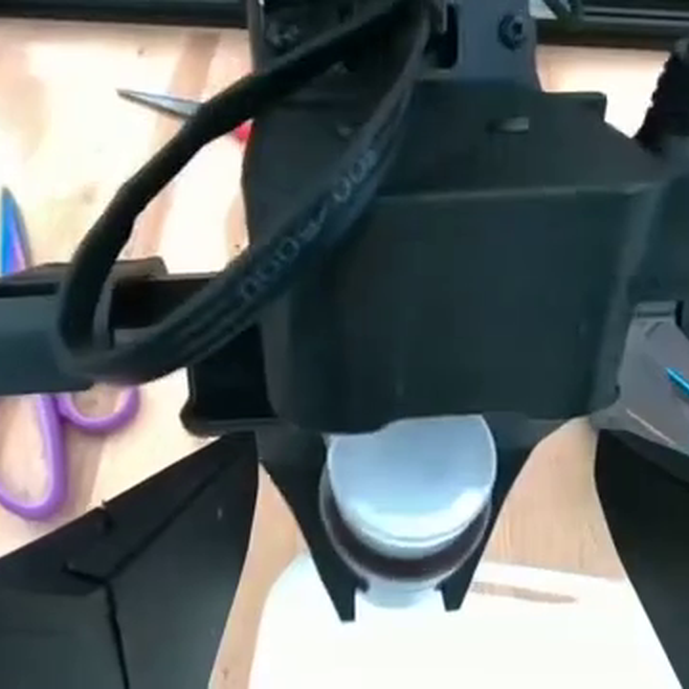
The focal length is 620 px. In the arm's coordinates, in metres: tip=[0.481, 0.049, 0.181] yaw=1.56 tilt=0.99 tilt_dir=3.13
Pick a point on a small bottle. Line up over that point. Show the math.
Small bottle: at (408, 485)
Going straight down, the gripper lands at: (424, 451)
Error right in the picture ≈ -0.003 m
Error up in the picture ≈ -0.005 m
Picture right, in the arm's axes = (cos(yaw), sin(yaw)) = (cos(1.56), sin(1.56)) = (0.011, 1.000)
Picture up, in the arm's axes = (-sin(yaw), cos(yaw)) = (-1.000, 0.011)
Move = error right × picture right + error up × picture up = -0.003 × (0.011, 1.000) + (-0.005) × (-1.000, 0.011) = (0.005, -0.003) m
New position = tip + move = (0.481, 0.049) + (0.005, -0.003) = (0.486, 0.046) m
Length of the move = √(0.005² + (-0.003)²) = 0.006 m
Lined up to begin with (within 0.02 m)? 0.006 < 0.02, so yes
